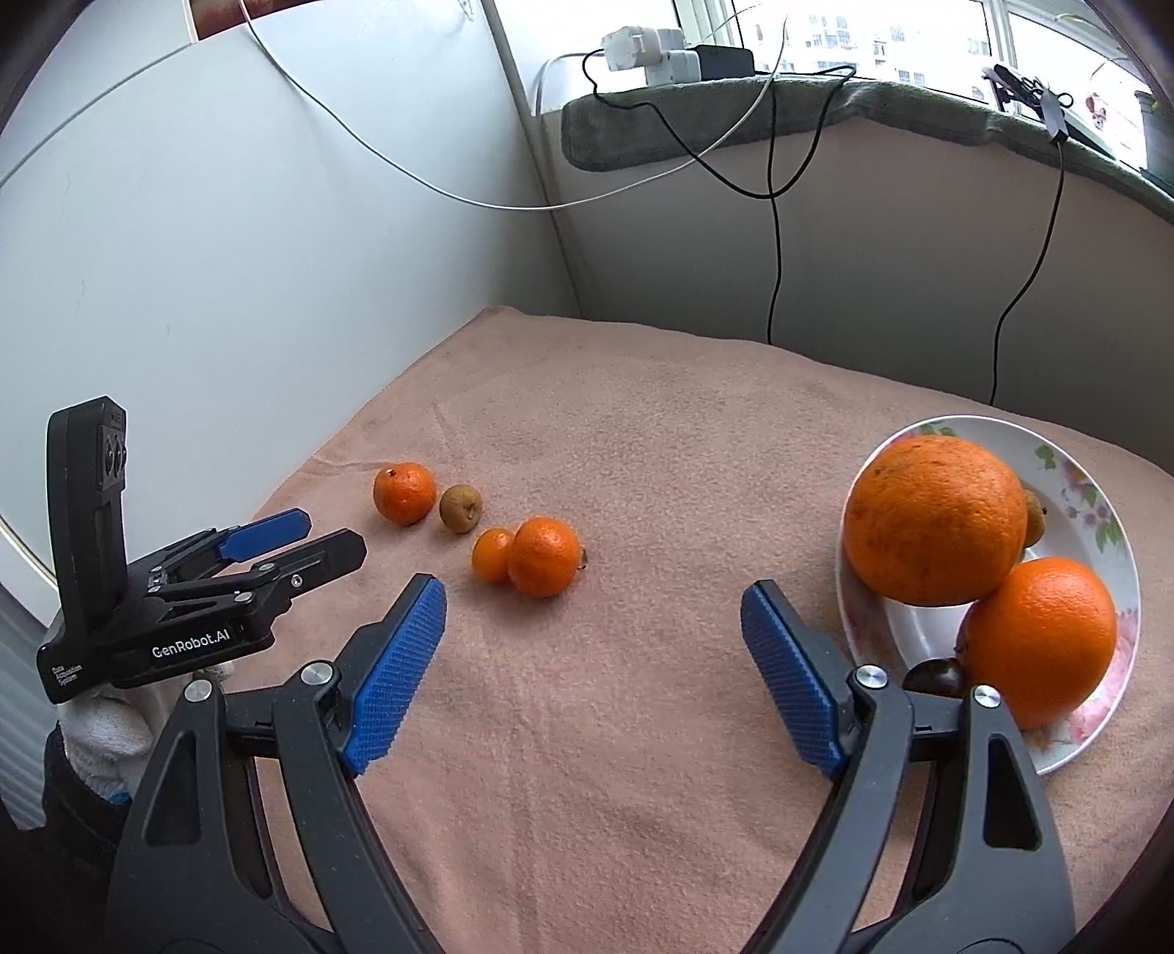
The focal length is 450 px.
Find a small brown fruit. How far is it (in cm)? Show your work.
Location: (462, 505)
Opposite edges: (460, 484), (460, 533)
Span in the image = 533 − 484 = 49 px
Actual span ≈ 2.8 cm
Depth = focal length × actual span ÷ span in the image = 450 × 2.8 ÷ 49 = 25.7 cm
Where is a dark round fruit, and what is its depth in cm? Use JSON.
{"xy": [935, 677], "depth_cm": 10.2}
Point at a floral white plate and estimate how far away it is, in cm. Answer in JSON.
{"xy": [890, 634], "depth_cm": 13.8}
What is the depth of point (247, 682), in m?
0.198
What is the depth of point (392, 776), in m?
0.153
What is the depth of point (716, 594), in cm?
18.9
